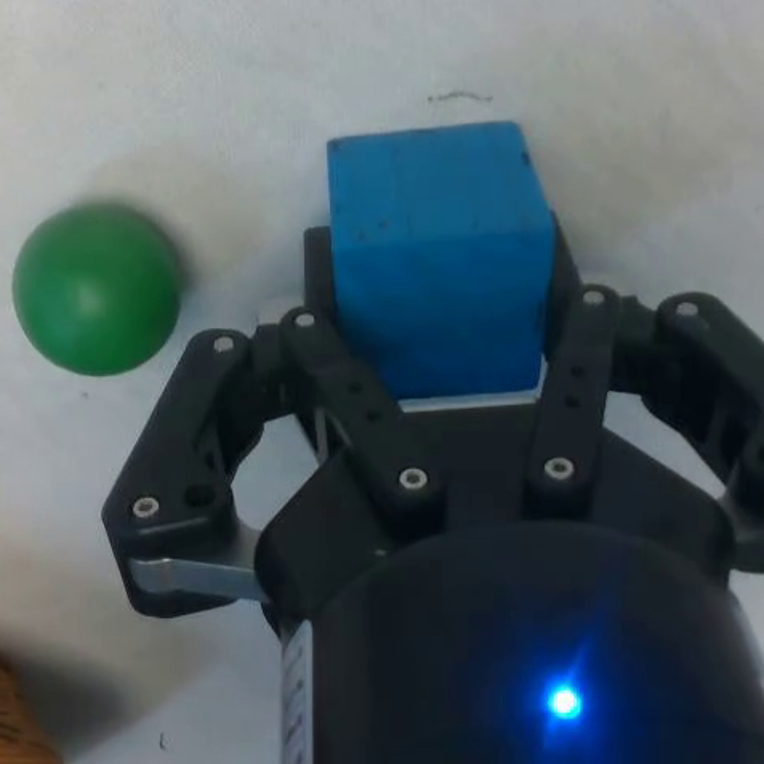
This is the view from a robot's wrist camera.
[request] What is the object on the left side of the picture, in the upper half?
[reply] A green ball
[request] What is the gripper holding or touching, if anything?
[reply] A blue block
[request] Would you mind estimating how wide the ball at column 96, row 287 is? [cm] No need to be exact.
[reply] 4 cm
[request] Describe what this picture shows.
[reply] A black robotic gripper with a glowing blue light is around a blue block on a pale surface, with a green ball nearby and part of a brown object in the corner.
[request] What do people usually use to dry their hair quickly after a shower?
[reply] A hair dryer
